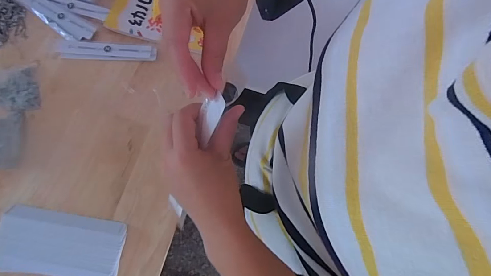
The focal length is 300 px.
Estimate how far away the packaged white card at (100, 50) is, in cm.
64.6
